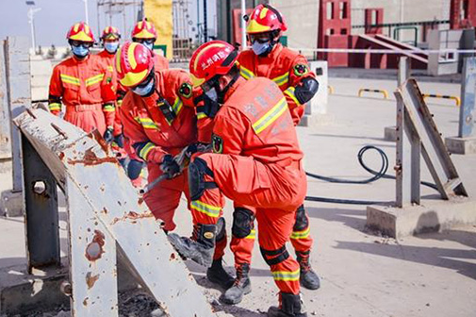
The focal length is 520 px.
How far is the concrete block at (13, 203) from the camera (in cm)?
565.6
